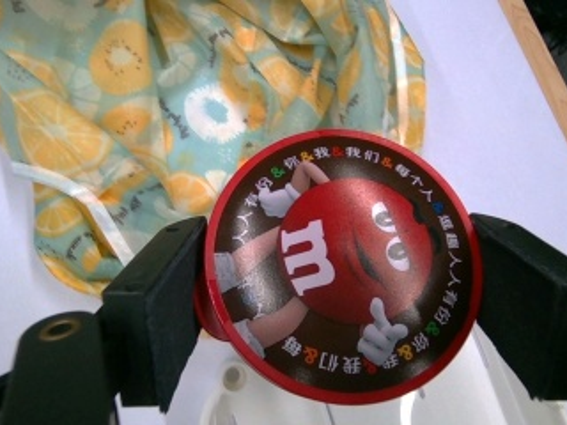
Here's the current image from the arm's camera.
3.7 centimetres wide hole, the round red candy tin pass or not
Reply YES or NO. NO
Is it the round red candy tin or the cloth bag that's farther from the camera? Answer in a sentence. The cloth bag sits farther back.
